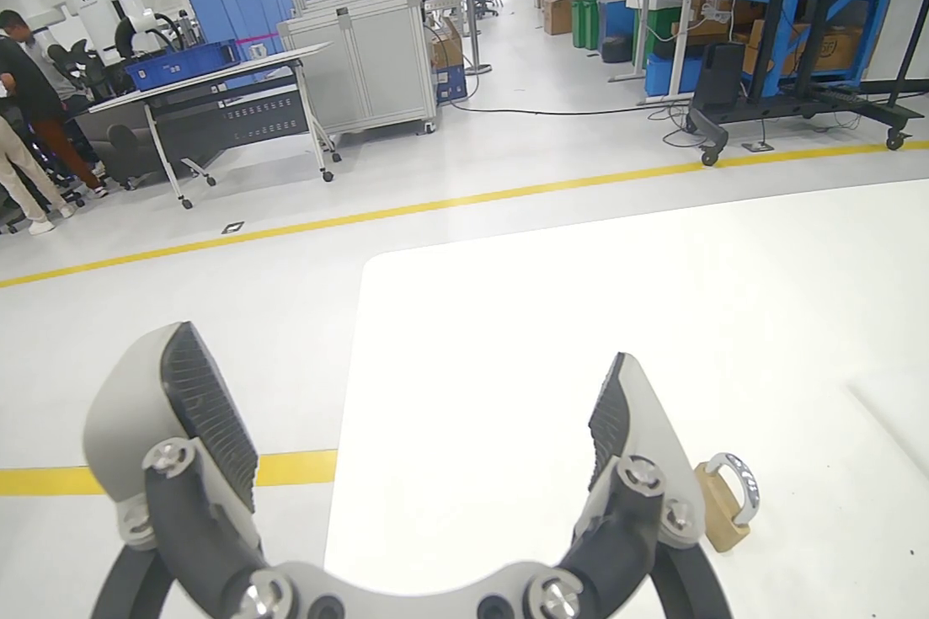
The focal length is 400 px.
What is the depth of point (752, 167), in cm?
181.9
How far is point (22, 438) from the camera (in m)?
1.42
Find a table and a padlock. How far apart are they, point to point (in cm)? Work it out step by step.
Table: at (572, 316), depth ≈ 39.4 cm
Padlock: at (725, 504), depth ≈ 24.3 cm
Difference across the image ≈ 13.3 cm
Depth difference = 39.4 − 24.3 = 15.1 cm
Distance = √(difference across the image² + depth difference²) = √(13.3² + 15.1²) = 20.1 cm
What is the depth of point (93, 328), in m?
1.85
